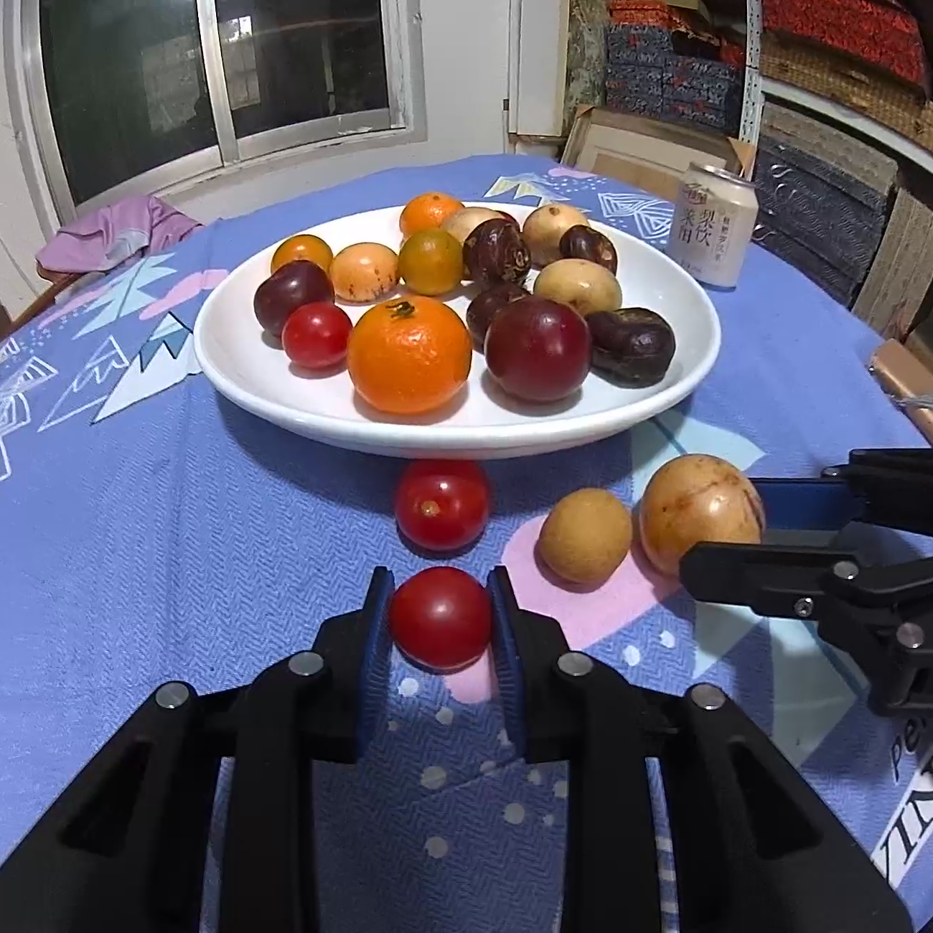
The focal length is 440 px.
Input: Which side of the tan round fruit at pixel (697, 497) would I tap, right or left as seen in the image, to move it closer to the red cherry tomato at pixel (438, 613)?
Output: right
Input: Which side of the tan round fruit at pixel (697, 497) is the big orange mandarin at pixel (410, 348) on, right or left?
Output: left
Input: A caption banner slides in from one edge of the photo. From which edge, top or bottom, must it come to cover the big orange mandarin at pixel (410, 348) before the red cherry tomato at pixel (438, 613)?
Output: top
